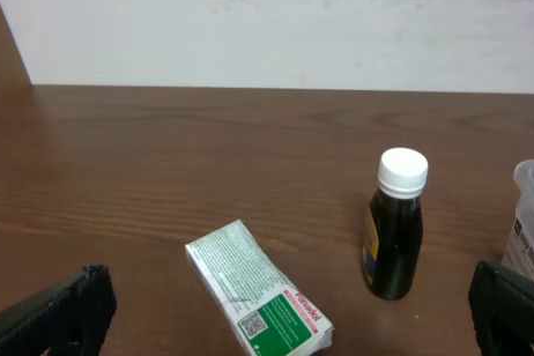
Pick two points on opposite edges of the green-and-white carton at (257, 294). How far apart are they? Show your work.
Physical span: about 4.5 cm
Opposite edges: (225, 315), (285, 278)
Span in pixels = sqrt((285 - 225)^2 + (315 - 278)^2) = 70 px
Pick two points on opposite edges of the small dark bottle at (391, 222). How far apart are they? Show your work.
Physical span: about 3.8 cm
Opposite edges: (365, 220), (422, 226)
Span in pixels = sqrt((422 - 365)^2 + (226 - 220)^2) = 57 px
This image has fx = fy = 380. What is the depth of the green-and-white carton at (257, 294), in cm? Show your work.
Distance from the camera = focal length * physical span / span in pixels = 380 * 4.5 / 70 = 24.4 cm
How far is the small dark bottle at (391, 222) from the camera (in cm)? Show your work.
Distance from the camera = focal length * physical span / span in pixels = 380 * 3.8 / 57 = 25.3 cm
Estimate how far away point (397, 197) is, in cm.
23.2
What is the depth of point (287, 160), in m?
0.44
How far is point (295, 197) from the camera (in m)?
0.38
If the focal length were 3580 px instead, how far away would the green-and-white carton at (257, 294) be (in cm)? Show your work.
Distance from the camera = focal length * physical span / span in pixels = 3580 * 4.5 / 70 = 230.1 cm
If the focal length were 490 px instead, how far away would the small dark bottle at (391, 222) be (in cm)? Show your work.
Distance from the camera = focal length * physical span / span in pixels = 490 * 3.8 / 57 = 32.7 cm
